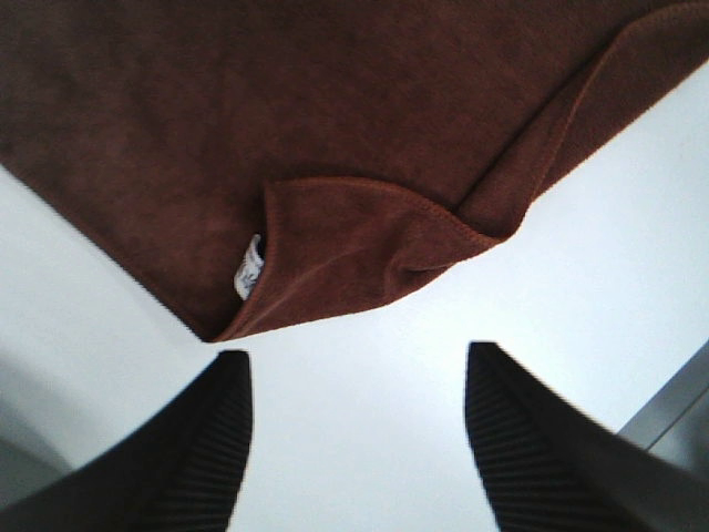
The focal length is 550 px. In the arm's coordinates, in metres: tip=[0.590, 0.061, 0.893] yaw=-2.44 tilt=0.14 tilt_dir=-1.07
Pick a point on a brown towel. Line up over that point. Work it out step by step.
Brown towel: at (382, 137)
Where the gripper would land: (338, 237)
Gap right in the picture ≈ 0.022 m
Gap up in the picture ≈ 0.048 m
Picture right, in the arm's axes = (cos(yaw), sin(yaw)) = (cos(-2.44), sin(-2.44)) = (-0.764, -0.645)
Picture up, in the arm's axes = (-sin(yaw), cos(yaw)) = (0.645, -0.764)
Move = gap right * picture right + gap up * picture up = 0.022 * (-0.764, -0.645) + 0.048 * (0.645, -0.764) = (0.014, -0.051) m
New position = tip + move = (0.590, 0.061) + (0.014, -0.051) = (0.604, 0.010) m
Length of the move = sqrt(0.014^2 + (-0.051)^2) = 0.053 m
Already lined up (within 0.02 m)? 0.053 >= 0.02, so no
